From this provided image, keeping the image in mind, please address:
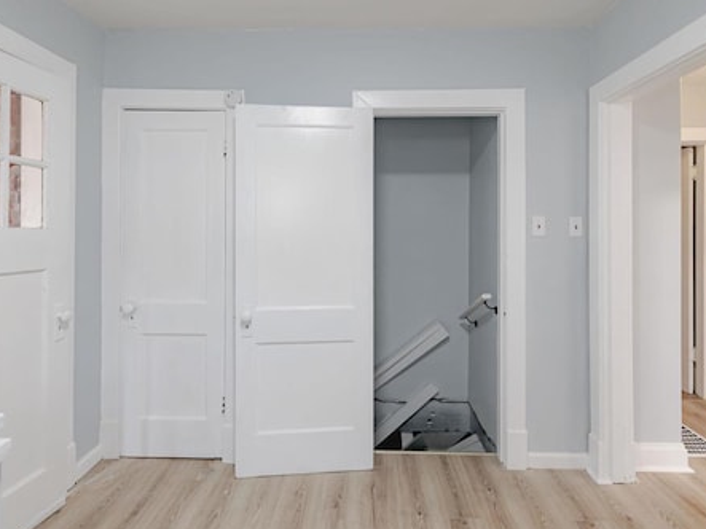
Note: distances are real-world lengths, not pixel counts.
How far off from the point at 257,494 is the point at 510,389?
149 centimetres

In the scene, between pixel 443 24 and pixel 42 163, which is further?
pixel 443 24

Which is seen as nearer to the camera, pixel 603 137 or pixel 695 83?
pixel 603 137

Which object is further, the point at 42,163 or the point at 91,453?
the point at 91,453

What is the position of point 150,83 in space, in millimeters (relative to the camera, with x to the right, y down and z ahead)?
(-1180, -1055, 3106)

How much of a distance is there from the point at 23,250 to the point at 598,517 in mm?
2859

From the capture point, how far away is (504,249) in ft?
10.3

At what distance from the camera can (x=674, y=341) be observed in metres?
3.11

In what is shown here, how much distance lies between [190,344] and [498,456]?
1.92 meters

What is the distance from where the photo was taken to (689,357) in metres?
4.59

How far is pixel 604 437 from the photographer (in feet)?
9.69

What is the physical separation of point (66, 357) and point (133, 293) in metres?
0.56

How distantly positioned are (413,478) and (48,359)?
193 cm

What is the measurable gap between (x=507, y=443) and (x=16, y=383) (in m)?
2.50

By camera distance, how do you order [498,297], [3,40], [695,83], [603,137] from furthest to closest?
[695,83] → [498,297] → [603,137] → [3,40]

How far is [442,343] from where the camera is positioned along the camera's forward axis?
444cm

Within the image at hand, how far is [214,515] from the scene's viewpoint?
101 inches

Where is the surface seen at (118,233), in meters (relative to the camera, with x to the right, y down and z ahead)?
(-1.35, -0.18, 3.12)

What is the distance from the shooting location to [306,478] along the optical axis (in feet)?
9.79

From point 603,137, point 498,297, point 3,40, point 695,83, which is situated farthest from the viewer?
point 695,83

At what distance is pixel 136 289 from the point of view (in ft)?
10.4

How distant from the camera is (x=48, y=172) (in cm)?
255

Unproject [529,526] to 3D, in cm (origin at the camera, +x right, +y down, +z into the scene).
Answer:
(79, 116, 249)
